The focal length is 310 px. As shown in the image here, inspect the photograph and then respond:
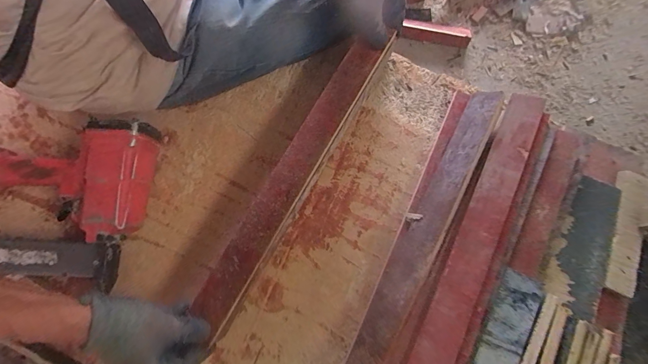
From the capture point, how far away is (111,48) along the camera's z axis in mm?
354

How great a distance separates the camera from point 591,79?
1378 mm

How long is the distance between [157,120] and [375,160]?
1.165ft

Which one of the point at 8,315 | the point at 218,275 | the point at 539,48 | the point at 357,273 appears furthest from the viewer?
the point at 539,48

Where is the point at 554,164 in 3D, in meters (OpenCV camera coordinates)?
(0.351, -0.026, 0.478)

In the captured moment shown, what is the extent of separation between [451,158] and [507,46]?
1.176 metres

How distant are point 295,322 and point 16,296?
30.6 cm

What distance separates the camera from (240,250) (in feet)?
1.333

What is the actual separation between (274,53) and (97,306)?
380 mm

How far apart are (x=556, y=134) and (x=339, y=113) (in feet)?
1.129

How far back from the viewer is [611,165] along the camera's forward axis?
1.744 ft

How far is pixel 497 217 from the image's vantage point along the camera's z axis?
0.434 metres

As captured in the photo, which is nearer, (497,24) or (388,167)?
(388,167)

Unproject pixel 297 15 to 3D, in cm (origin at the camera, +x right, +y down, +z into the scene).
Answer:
(-3.9, -24.6, 46.0)

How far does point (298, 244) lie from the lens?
0.470 meters

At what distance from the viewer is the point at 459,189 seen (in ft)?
1.468

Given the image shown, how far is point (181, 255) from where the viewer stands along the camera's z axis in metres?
0.466

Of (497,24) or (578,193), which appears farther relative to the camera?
(497,24)

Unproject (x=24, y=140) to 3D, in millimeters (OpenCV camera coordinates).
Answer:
(-477, -65, 494)

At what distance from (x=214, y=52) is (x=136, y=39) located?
0.308ft

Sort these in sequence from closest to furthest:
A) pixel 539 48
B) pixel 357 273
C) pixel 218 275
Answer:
pixel 218 275, pixel 357 273, pixel 539 48

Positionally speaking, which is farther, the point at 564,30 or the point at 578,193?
the point at 564,30

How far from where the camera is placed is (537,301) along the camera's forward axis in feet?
1.350
